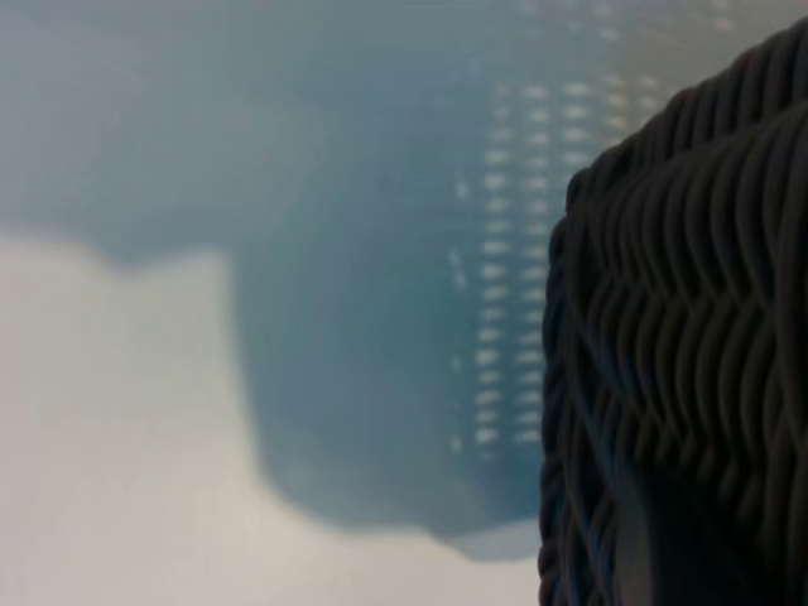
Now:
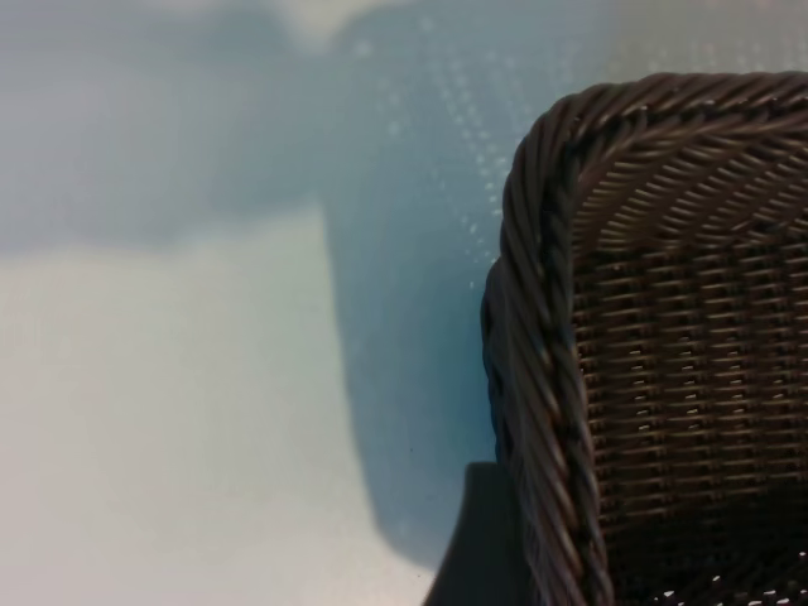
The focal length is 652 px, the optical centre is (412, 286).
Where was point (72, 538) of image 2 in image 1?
out of view
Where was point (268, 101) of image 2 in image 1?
out of view
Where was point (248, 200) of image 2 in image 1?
out of view
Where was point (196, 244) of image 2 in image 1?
out of view
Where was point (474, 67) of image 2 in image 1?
out of view
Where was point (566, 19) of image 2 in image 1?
out of view
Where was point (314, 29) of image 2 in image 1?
out of view
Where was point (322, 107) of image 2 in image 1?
out of view
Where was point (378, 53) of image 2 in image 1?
out of view
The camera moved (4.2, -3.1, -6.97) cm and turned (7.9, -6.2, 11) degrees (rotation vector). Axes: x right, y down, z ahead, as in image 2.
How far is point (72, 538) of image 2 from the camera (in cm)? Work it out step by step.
In image 1: out of view, so can't triangulate
Depth by eye ≈ 20.8 cm
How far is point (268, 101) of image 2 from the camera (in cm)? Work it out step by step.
In image 1: out of view, so can't triangulate
Depth by eye ≈ 21.4 cm
